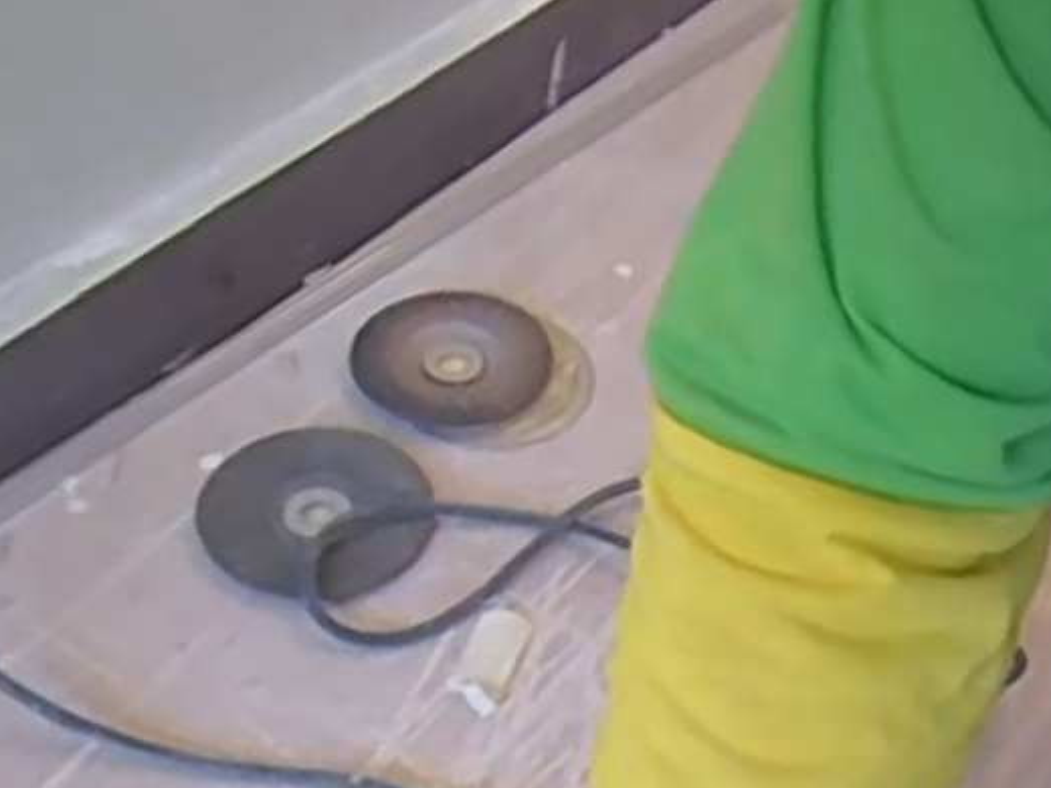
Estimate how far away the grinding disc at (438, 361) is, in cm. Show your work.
Endpoints: (349, 361), (552, 361)
True size ≈ 10.1 cm
Size in the image = 552 − 349 = 203 px
Focal length ≈ 1500 px
Depth = focal length × true size / size in the image = 1500 × 10.1 / 203 = 74.6 cm
